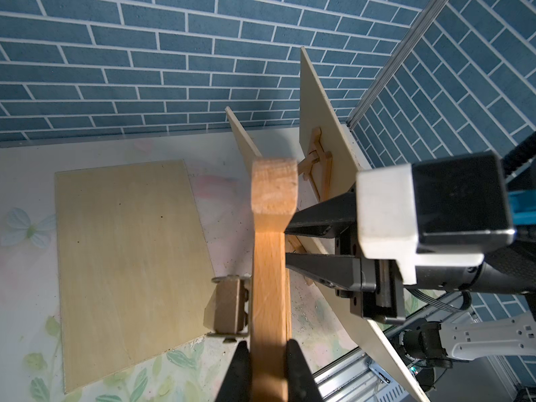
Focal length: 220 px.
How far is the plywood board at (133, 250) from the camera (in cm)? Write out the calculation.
True size ≈ 44.5 cm
Edges: (128, 164), (141, 361)
Apparent size = √((141 − 128)² + (361 − 164)²) = 197 px
Depth = focal length × true size / apparent size = 220 × 44.5 / 197 = 49.7 cm
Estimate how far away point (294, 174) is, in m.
0.074
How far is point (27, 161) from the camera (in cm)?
54.4
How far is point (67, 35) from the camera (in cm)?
44.3
